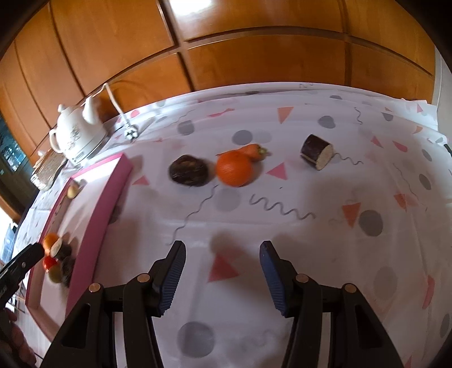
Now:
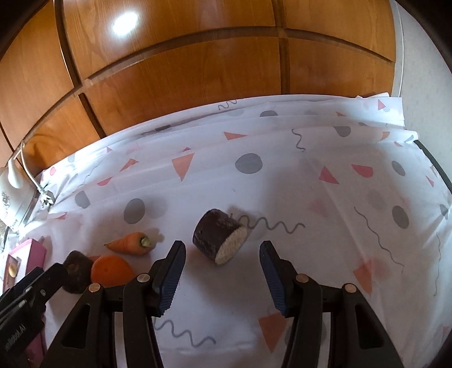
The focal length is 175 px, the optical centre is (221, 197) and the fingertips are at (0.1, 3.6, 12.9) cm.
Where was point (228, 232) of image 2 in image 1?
[324, 145]
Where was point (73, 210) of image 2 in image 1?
[171, 137]
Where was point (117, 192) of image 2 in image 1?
[222, 125]
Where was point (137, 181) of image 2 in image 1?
[245, 118]
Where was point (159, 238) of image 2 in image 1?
[267, 154]
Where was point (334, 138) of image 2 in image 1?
[382, 120]
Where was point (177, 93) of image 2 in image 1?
[266, 68]
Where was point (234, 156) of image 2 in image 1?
[318, 115]
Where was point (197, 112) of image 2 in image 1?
[282, 86]
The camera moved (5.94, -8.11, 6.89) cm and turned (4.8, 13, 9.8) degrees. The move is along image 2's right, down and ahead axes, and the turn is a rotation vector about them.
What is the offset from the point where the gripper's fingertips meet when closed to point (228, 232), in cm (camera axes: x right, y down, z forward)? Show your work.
Same point in image 1: (324, 145)
Lens distortion: too large to triangulate
Depth ≈ 11.4 cm
Right of the camera = (x − centre x) × depth ÷ focal length = (228 − 221) × 11.4 ÷ 175 = 0.5 cm
Down from the camera = (y − centre y) × depth ÷ focal length = (232 − 197) × 11.4 ÷ 175 = 2.3 cm
From the fingertips = (right, down, depth) − fingertips = (0.5, 2.3, 11.4) − (0.1, 3.6, 12.9) = (0.4, -1.3, -1.5) cm
Between the fingers? maybe
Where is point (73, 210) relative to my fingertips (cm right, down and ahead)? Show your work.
Same point in image 1: (171, 137)
Lens distortion: too large to triangulate
Depth ≈ 19.2 cm
Right of the camera ≈ -22.4 cm
Down from the camera ≈ 1.9 cm
From the fingertips = (right, down, depth) − fingertips = (-22.4, 1.9, 19.2) − (0.1, 3.6, 12.9) = (-22.5, -1.7, 6.3) cm
Between the fingers? no
